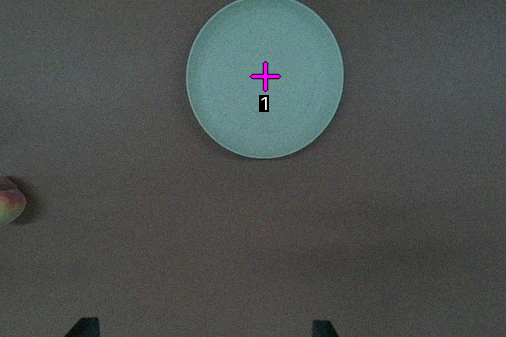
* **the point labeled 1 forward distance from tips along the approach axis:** 39.6 centimeters.
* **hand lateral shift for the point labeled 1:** 6.3 centimeters right.
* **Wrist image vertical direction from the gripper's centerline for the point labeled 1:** Up.
